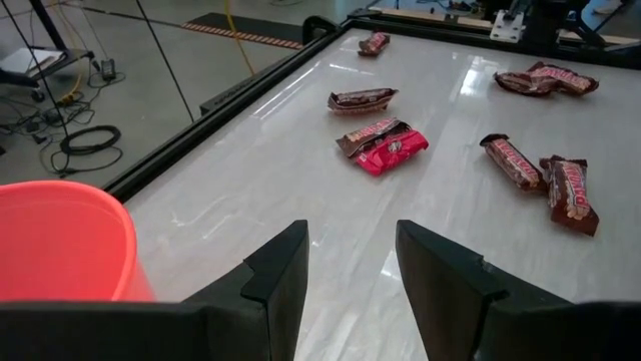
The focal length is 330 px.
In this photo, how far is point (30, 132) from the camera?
2.067 m

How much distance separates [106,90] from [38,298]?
9.269 ft

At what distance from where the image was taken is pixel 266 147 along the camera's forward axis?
40.0 centimetres

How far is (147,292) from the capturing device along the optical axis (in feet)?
0.604

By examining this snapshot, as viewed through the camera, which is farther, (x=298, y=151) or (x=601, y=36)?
(x=601, y=36)

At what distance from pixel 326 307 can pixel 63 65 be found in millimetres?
3160

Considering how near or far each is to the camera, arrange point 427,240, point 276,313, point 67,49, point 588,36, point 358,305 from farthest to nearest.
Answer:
point 67,49 → point 588,36 → point 358,305 → point 427,240 → point 276,313

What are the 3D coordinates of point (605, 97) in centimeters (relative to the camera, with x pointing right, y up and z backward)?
(41.6, 12.7, -47.3)

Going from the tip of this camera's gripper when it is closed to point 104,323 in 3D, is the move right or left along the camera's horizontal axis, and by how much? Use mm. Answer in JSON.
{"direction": "left", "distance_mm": 34}

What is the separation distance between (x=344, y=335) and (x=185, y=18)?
4.230 m

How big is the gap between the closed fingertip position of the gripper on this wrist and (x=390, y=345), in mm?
157

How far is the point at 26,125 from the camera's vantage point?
2.122 meters

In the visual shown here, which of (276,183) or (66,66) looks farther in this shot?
(66,66)

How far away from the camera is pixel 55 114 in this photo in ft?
7.256

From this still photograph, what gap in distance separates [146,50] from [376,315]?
3.513m

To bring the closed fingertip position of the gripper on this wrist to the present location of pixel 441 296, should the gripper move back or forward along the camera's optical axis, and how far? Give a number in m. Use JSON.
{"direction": "back", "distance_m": 0.034}

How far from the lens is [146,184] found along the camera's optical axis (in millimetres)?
355

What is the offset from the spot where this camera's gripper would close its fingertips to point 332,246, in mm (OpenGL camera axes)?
(-2, -37, -183)

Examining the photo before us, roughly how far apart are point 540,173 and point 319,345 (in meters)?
0.278

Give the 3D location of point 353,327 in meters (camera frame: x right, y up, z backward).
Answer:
(0.022, -0.105, -0.239)

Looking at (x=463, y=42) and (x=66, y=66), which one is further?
(x=66, y=66)

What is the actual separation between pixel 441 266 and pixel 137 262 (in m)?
0.148

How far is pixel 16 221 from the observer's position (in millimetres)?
189

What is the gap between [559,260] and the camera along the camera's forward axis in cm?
27.5

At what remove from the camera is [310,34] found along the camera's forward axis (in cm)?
68.8

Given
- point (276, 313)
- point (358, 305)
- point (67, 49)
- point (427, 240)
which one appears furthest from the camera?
point (67, 49)

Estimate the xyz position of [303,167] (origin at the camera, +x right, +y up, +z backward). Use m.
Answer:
(-0.022, 0.019, -0.370)
